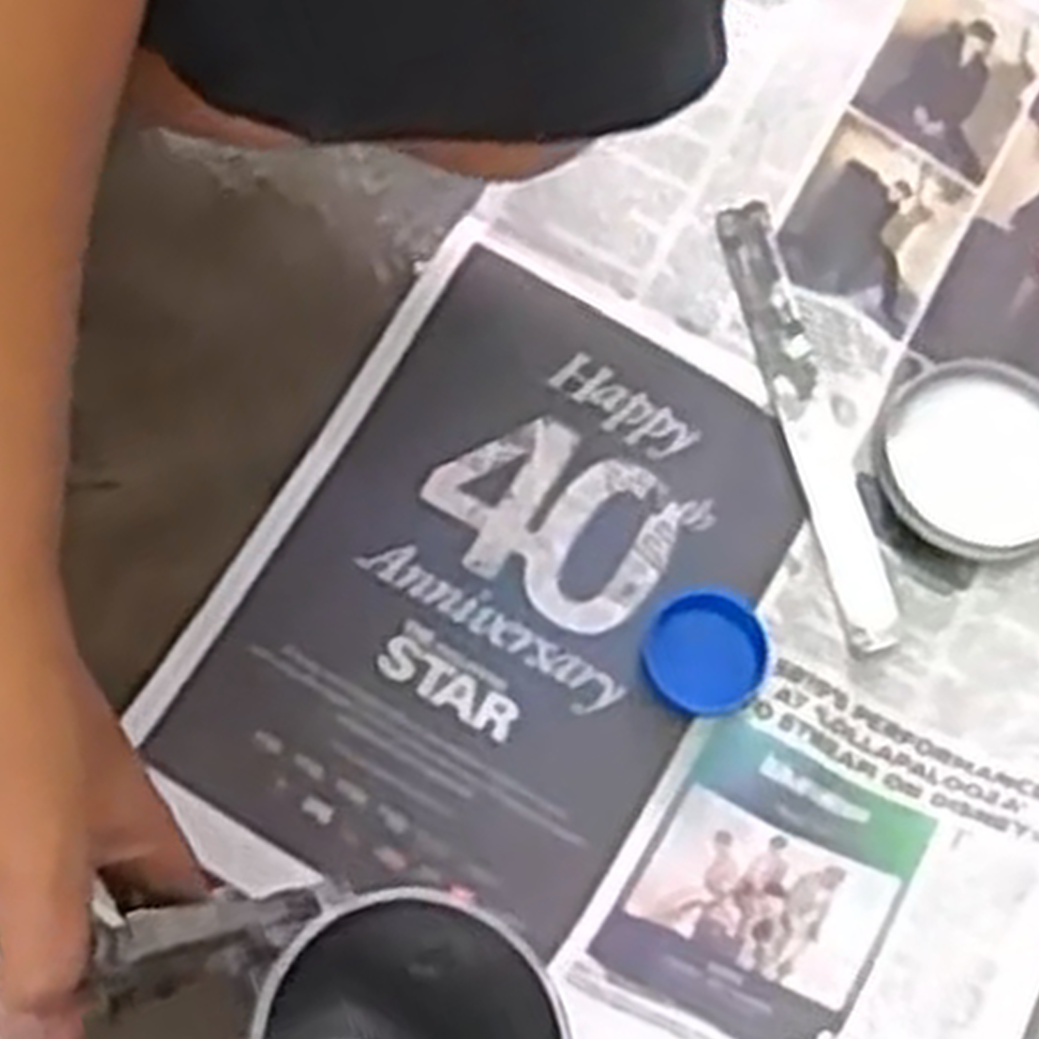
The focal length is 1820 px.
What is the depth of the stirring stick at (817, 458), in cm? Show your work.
Edges: (738, 207), (887, 653)
Physical size ≈ 18.1 cm
Apparent size = √((887 - 738)² + (653 - 207)²) = 470 px
Distance from the camera = focal length · physical size / apparent size = 1820 · 18.1 / 470 = 70.1 cm
